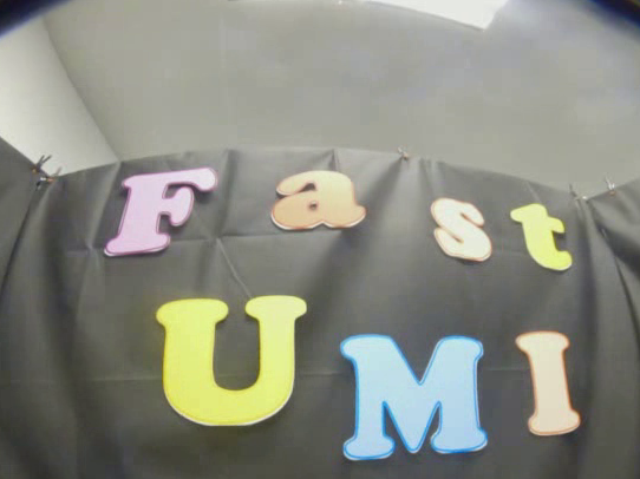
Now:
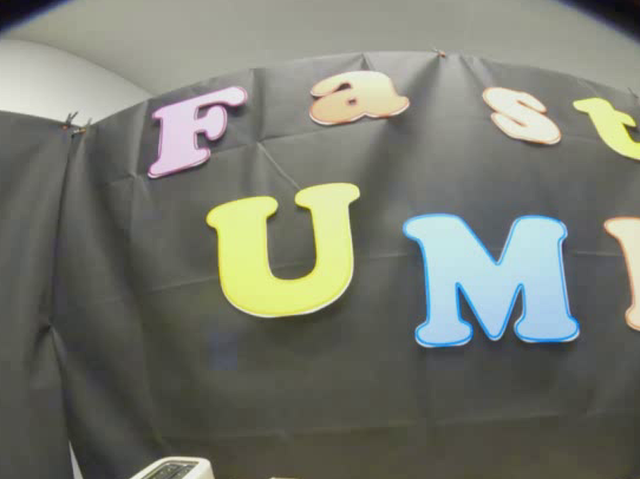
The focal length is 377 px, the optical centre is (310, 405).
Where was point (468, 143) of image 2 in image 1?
[409, 258]
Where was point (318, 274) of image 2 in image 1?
[259, 388]
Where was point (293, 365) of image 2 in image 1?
[227, 470]
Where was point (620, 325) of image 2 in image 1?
[523, 431]
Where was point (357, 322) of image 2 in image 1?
[291, 433]
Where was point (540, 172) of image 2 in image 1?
[467, 288]
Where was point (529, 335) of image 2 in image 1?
[443, 447]
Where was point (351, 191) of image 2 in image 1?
[298, 306]
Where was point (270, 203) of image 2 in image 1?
[221, 308]
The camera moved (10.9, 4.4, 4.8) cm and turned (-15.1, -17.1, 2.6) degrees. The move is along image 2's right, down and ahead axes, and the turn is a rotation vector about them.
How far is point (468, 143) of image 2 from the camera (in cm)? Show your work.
Match in image 1: (409, 258)
Lens distortion: too large to triangulate
Depth by eye ≈ 61.9 cm
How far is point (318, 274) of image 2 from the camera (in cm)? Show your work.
Match in image 1: (259, 388)
Lens distortion: too large to triangulate
Depth by eye ≈ 76.1 cm
